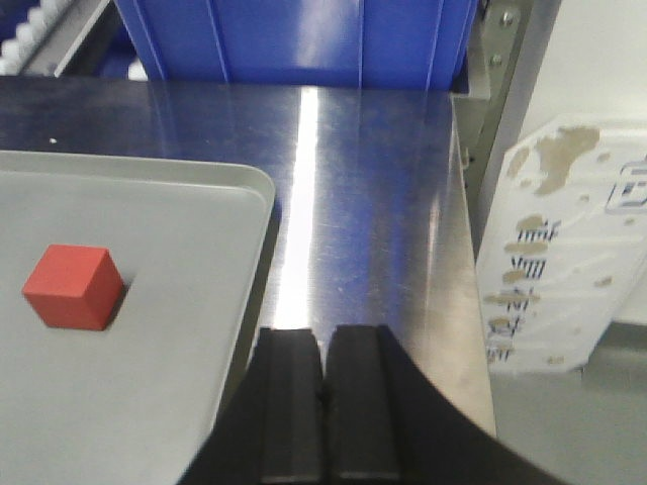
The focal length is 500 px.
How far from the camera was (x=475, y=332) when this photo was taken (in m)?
0.29

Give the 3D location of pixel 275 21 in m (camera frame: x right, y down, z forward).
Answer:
(-0.042, -0.181, 0.445)

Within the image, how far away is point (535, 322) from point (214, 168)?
841 mm

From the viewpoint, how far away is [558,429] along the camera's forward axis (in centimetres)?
106.3

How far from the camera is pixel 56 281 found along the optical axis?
0.885 ft

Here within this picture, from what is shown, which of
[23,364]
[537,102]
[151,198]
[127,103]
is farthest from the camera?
[537,102]

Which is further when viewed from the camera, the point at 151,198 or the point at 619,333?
the point at 619,333

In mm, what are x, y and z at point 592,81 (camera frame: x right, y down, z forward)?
(347, -187, 653)

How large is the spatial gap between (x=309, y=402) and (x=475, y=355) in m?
0.21

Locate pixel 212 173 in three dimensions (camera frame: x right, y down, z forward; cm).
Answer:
(-8.1, -3.9, 36.6)

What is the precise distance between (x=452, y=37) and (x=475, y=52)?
3.40 inches

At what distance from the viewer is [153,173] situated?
14.54 inches

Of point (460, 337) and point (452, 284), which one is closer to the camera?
point (460, 337)

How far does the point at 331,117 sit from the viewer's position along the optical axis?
17.23 inches

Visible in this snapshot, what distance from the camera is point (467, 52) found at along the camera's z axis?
50.3 cm

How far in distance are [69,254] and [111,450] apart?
0.11 m

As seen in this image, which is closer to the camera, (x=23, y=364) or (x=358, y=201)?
(x=23, y=364)

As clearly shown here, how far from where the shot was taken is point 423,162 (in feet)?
1.29

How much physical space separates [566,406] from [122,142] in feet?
3.52

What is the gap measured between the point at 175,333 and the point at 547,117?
60.1cm

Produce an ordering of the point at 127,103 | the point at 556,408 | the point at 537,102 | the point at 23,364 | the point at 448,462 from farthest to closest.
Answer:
the point at 556,408 > the point at 537,102 > the point at 127,103 > the point at 23,364 > the point at 448,462

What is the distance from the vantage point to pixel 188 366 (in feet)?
0.90

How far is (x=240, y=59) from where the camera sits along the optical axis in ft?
1.57
